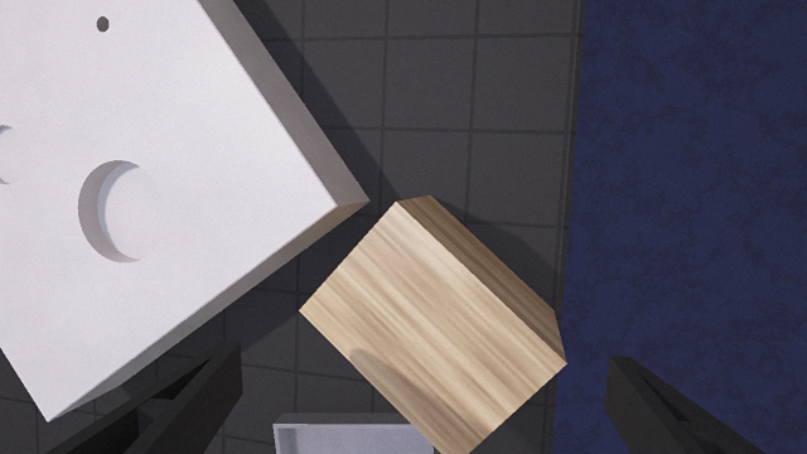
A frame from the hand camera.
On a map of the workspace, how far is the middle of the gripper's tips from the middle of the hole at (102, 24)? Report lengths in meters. 0.151
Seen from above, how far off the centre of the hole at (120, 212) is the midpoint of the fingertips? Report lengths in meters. 0.119
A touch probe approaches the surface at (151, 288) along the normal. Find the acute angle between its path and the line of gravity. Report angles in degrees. 0
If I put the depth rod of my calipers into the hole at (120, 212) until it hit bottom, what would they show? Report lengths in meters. 0.009
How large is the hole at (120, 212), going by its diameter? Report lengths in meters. 0.036
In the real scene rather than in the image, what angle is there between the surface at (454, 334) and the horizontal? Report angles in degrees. 0
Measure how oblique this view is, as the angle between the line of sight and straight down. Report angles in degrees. 14
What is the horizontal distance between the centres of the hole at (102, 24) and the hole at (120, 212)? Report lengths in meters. 0.063
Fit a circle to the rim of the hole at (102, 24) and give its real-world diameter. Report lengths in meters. 0.005
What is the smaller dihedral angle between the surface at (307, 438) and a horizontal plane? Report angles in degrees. 0
